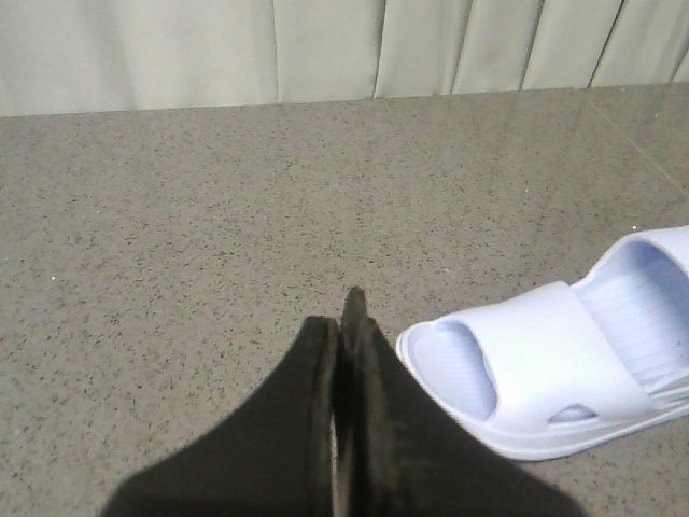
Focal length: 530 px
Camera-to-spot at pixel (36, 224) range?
0.461 meters.
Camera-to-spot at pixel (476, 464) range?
0.067 meters.
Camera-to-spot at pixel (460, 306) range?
0.412 meters.
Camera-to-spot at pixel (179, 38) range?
0.562 meters.
